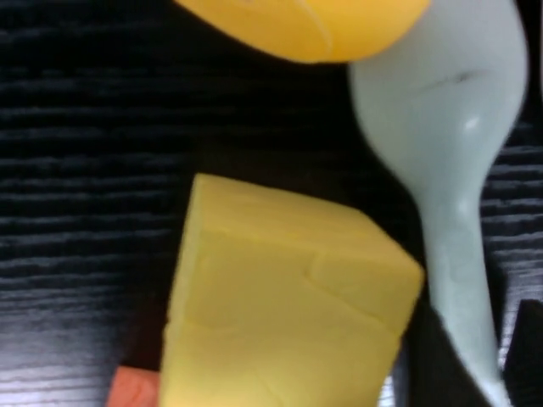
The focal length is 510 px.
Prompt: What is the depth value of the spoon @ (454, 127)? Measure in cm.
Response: Depth: 9.8 centimeters.

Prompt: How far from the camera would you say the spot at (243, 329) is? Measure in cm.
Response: I'd estimate 8.0 centimeters.

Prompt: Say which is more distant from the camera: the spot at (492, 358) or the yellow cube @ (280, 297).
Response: The spot at (492, 358) is deeper.

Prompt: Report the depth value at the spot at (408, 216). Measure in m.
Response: Close to 0.115 meters.

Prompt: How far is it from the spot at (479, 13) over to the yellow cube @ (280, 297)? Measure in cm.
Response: Straight line: 6.1 centimeters.

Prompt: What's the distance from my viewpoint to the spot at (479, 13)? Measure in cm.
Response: About 9.1 centimeters.

